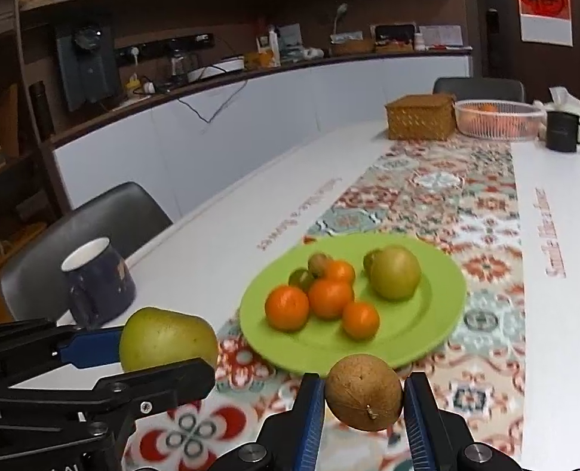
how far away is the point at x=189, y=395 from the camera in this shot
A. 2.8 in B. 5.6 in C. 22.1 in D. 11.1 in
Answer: B.
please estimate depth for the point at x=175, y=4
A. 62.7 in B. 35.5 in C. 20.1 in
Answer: A.
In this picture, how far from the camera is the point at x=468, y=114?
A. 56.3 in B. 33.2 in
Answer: B.
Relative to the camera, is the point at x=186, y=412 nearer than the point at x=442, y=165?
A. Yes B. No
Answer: A.
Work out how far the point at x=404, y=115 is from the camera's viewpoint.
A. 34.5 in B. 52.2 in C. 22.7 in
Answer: A.
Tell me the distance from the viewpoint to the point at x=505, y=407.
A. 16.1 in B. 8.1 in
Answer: B.
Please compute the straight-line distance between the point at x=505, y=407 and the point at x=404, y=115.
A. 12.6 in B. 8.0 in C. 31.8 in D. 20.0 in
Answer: C.
